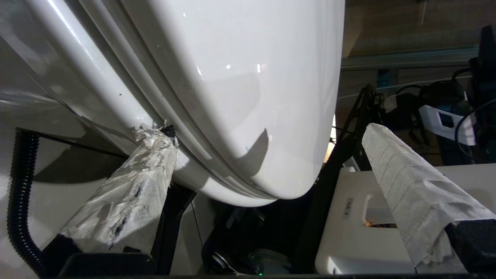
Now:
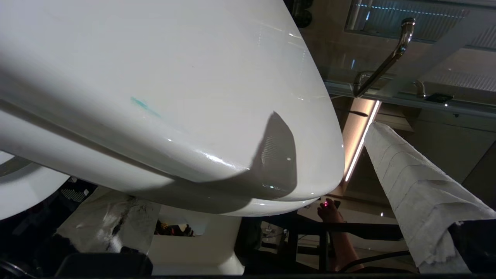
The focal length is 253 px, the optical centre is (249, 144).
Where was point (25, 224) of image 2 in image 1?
[232, 213]
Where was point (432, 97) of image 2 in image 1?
out of view
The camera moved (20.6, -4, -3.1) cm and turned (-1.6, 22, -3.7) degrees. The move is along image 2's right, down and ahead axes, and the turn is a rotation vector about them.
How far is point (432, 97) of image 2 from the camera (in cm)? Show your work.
In image 1: out of view, so can't triangulate
Estimated depth ≈ 98.5 cm
